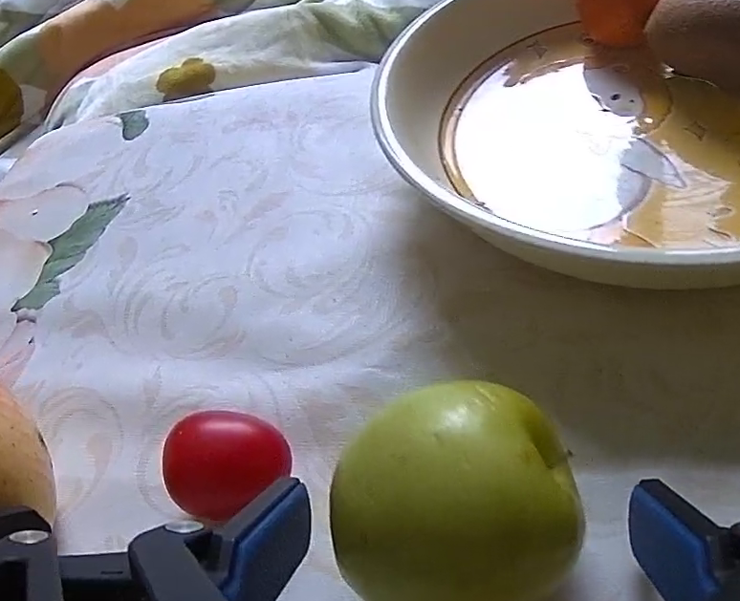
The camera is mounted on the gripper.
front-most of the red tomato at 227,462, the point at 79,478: the red tomato at 227,462
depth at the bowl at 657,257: 163 mm
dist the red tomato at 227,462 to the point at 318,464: 27 mm
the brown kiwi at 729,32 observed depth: 216 mm
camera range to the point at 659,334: 188 mm
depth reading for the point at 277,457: 180 mm
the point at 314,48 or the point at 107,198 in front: the point at 107,198
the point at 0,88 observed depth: 822 mm
